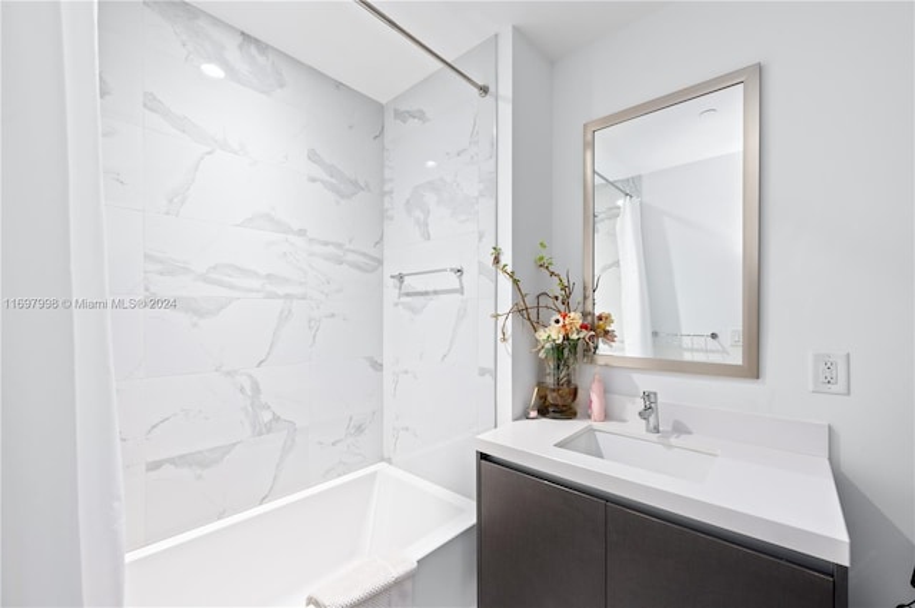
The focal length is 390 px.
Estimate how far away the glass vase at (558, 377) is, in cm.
156.2
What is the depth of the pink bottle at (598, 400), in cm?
151.0
